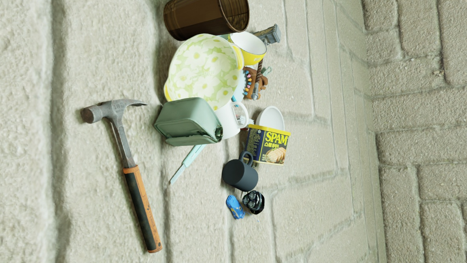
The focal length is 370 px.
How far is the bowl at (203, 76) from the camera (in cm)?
88.0
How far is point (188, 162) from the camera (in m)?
0.875
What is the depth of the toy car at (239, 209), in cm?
101.7
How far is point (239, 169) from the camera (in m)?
0.983
